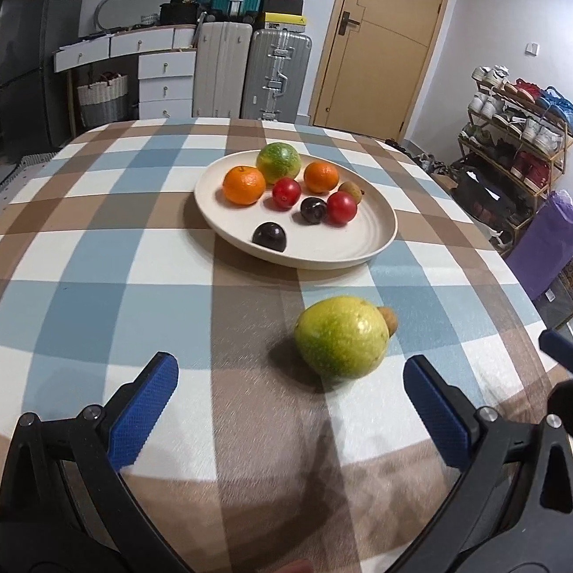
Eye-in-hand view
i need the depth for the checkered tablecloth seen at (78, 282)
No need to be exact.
185 millimetres
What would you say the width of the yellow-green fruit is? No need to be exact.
58 millimetres
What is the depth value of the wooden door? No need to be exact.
1978 millimetres
